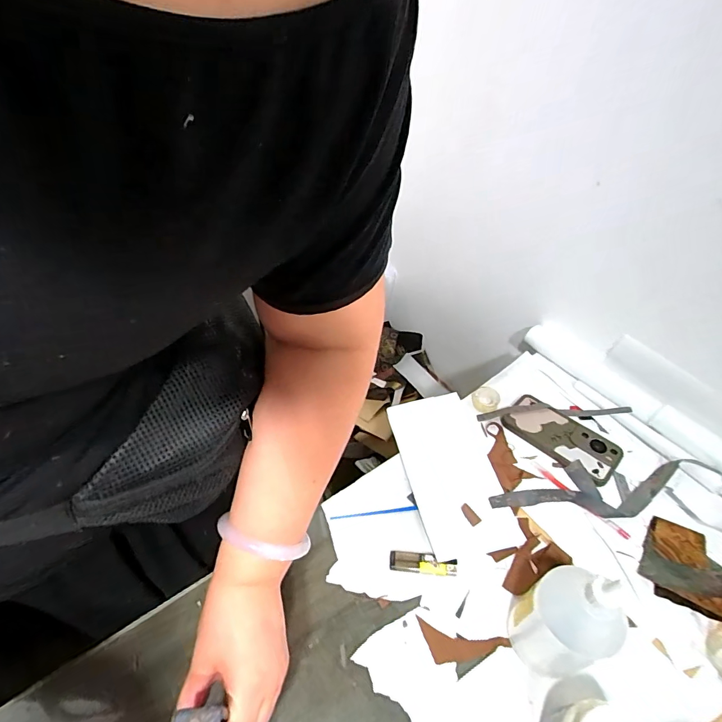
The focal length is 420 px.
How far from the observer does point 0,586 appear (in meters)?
0.296

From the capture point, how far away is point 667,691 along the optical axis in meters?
0.436

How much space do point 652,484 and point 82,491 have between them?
64.8 cm

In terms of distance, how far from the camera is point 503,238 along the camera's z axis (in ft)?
3.139

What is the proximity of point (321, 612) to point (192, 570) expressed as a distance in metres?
0.155

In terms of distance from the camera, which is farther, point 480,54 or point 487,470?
point 480,54

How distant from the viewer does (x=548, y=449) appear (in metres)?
0.624

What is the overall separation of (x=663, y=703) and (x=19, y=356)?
621 millimetres

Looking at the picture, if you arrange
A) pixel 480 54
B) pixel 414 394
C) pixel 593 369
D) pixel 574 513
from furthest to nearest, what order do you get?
1. pixel 414 394
2. pixel 480 54
3. pixel 593 369
4. pixel 574 513

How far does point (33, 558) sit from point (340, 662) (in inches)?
12.64

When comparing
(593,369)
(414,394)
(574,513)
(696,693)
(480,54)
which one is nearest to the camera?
(696,693)

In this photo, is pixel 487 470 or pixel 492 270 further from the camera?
pixel 492 270

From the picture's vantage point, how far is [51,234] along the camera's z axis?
14.4cm

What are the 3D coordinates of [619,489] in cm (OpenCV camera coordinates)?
(35.8, 17.8, 58.5)

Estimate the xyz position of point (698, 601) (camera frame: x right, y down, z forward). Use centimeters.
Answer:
(38.0, 27.1, 47.6)

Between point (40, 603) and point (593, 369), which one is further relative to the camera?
point (593, 369)

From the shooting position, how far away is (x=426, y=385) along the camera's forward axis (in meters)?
1.147

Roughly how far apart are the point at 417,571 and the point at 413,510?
79mm

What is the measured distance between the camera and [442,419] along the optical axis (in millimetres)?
670

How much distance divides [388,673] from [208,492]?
28.5 cm

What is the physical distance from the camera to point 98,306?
0.552 feet

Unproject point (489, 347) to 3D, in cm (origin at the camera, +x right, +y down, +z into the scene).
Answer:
(28.6, -3.1, 94.3)

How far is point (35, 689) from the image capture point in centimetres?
45.3
